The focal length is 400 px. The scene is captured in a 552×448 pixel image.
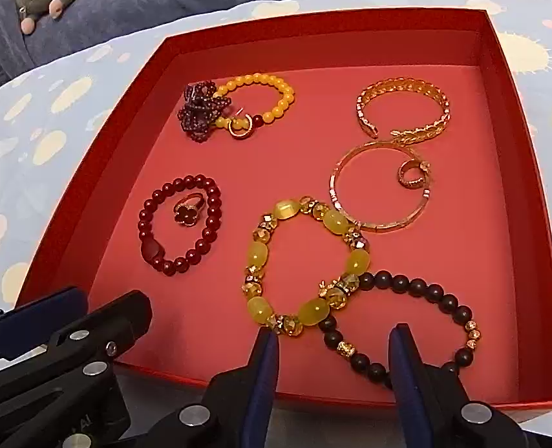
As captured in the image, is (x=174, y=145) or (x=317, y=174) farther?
(x=174, y=145)

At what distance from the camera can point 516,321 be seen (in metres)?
0.148

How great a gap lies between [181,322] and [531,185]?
0.175 meters

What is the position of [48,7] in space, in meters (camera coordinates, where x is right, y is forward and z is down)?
(-0.671, 0.889, -0.613)

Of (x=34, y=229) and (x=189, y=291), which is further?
(x=34, y=229)

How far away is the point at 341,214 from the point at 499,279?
84 mm

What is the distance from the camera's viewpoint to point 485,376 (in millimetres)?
140

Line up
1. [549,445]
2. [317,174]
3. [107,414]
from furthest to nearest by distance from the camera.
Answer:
[317,174] > [107,414] > [549,445]

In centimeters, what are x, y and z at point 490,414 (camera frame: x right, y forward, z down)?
(4.3, 6.7, 4.0)

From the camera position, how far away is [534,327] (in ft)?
0.412

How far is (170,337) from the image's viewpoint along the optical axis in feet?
0.636

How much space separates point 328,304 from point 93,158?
0.556 feet

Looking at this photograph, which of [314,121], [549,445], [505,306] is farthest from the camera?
[314,121]

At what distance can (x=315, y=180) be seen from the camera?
0.737ft

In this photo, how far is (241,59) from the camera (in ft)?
0.973

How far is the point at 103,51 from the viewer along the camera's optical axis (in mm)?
455

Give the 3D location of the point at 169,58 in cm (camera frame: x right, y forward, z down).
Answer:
(-8.8, 29.4, -13.1)

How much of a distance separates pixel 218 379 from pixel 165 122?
0.246m

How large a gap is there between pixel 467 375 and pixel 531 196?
7.9 centimetres

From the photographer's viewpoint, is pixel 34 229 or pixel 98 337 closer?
pixel 98 337

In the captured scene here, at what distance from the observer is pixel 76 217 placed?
22.1 centimetres

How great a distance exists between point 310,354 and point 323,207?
0.076 meters

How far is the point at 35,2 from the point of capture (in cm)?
87.0
